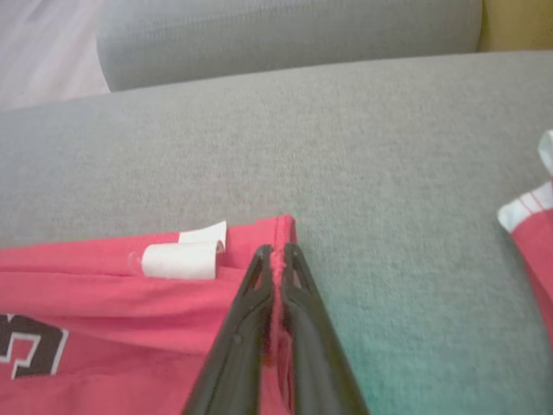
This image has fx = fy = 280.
[request] In terms of distance to the camera, which is greater: the spot at [450, 327] or the spot at [389, 139]?
[reply] the spot at [389, 139]
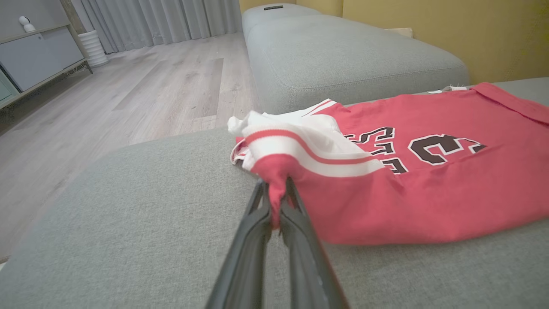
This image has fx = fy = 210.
[request] In terms of distance to the camera, which is greater: the spot at [141, 249] or the spot at [367, 226]?
[reply] the spot at [141, 249]
